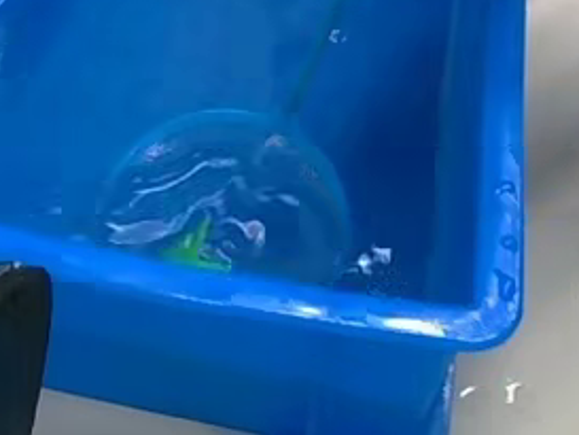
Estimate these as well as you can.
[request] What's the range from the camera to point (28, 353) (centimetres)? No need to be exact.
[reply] 9
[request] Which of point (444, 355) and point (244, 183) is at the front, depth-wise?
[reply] point (444, 355)
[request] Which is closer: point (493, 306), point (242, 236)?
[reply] point (493, 306)
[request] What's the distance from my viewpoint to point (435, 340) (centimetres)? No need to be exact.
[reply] 17
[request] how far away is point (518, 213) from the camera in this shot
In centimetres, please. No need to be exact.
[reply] 19
